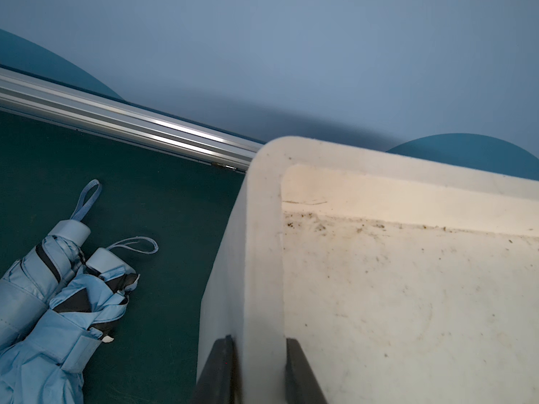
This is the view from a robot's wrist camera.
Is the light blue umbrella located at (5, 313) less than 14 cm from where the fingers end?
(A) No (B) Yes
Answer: (A)
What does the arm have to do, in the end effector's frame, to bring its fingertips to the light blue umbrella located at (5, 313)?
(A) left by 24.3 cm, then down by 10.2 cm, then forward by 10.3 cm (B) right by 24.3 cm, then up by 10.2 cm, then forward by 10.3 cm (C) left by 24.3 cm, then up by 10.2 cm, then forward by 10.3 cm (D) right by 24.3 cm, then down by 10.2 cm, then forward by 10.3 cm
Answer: (A)
